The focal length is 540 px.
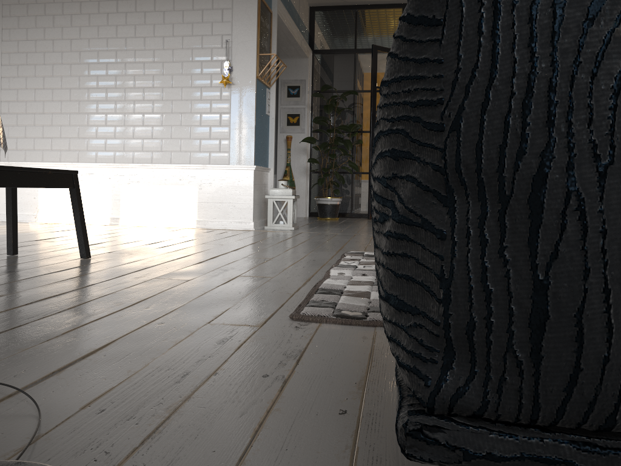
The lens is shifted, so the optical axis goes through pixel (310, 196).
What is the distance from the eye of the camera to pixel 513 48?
384 millimetres

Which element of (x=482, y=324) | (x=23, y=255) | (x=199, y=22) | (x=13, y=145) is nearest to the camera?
(x=482, y=324)

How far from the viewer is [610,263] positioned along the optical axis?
36 centimetres

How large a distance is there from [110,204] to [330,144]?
287 centimetres

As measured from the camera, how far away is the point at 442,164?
1.39ft

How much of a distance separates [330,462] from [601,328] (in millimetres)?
518

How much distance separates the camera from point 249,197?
4.95m

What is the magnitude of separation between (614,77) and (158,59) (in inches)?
201

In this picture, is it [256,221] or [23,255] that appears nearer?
[23,255]

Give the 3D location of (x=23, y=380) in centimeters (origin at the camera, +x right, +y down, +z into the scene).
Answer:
(-56, 36, 105)

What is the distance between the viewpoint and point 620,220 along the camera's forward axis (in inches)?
14.3

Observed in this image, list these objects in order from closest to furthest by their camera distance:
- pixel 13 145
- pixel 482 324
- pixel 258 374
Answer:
1. pixel 482 324
2. pixel 258 374
3. pixel 13 145

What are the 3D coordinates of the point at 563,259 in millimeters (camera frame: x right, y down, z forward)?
(173, 43, 367)

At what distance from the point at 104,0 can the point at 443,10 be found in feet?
17.9

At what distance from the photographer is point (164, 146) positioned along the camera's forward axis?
199 inches

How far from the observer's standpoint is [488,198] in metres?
0.40

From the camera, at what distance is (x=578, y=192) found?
1.19 ft

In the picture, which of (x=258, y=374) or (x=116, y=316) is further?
(x=116, y=316)

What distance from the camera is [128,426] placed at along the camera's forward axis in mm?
861

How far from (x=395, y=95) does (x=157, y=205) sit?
487 cm

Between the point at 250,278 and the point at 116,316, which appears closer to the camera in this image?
the point at 116,316

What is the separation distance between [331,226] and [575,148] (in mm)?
5323

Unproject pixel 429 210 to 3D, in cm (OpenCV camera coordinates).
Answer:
(10, 1, 44)
